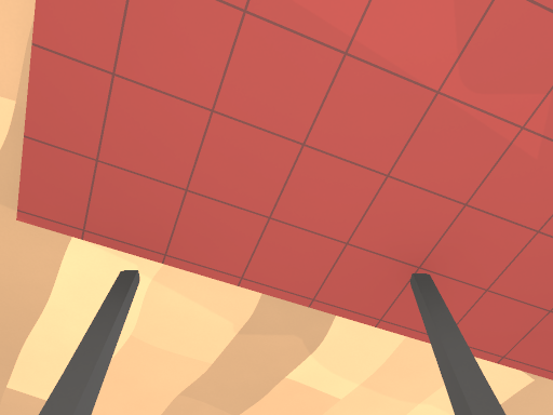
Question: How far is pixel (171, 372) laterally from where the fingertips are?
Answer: 1.9 inches left

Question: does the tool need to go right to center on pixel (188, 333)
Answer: No

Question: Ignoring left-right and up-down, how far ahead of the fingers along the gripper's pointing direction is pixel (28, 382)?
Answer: 0.3 inches

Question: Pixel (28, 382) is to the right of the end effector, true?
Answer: No

